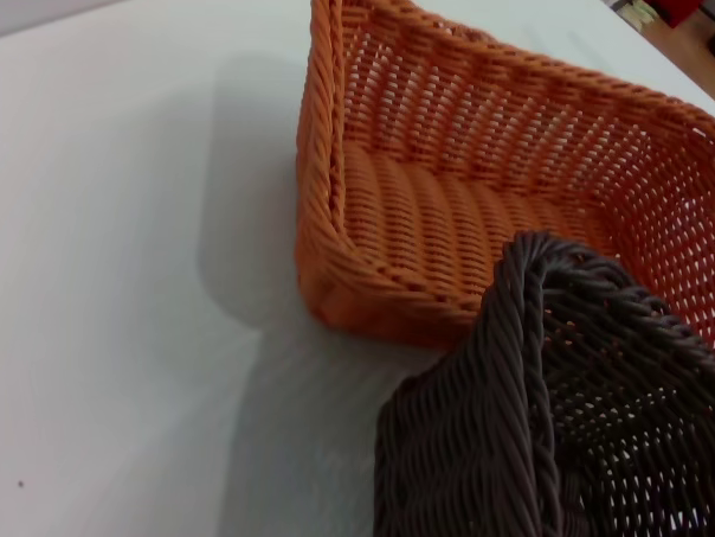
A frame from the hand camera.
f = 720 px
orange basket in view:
Yes
